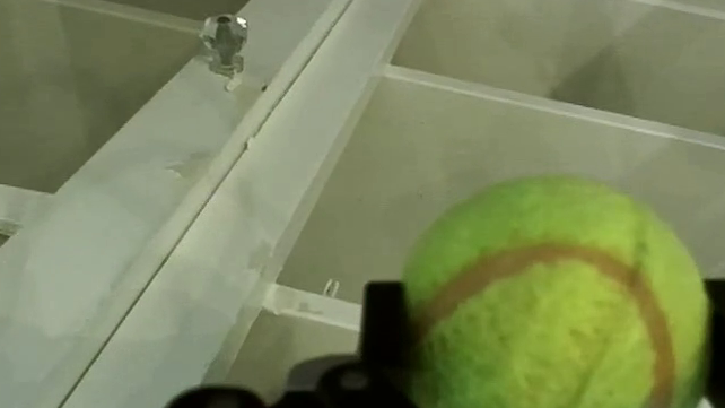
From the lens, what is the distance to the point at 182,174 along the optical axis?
429 millimetres

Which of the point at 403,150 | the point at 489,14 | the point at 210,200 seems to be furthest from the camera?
the point at 489,14

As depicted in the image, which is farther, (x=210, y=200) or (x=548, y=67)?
(x=548, y=67)

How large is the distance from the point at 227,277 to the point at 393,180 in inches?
12.43

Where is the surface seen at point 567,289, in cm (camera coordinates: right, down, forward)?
(3.5, 1.5, 13.9)

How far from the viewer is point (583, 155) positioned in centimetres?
63.8

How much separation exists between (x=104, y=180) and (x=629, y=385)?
1.094 feet

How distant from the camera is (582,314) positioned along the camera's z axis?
13.7cm

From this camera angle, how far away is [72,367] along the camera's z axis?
1.097 feet

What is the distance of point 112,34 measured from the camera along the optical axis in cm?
65.3

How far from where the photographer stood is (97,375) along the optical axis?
0.343 m

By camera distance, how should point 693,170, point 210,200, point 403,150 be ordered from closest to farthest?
point 210,200
point 693,170
point 403,150

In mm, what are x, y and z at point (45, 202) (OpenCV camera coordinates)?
(-150, 0, 403)

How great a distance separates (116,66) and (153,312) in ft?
0.968

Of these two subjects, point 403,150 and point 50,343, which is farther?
point 403,150

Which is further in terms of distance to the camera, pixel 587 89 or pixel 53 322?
pixel 587 89

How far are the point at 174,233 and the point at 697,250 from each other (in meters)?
0.437

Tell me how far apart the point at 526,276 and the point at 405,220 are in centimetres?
57.3

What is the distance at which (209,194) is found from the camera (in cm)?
44.8

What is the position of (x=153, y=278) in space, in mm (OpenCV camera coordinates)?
(-98, 35, 392)

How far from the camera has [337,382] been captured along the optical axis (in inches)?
4.78

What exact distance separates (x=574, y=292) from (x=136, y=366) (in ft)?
0.828

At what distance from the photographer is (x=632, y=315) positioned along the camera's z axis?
0.138 meters
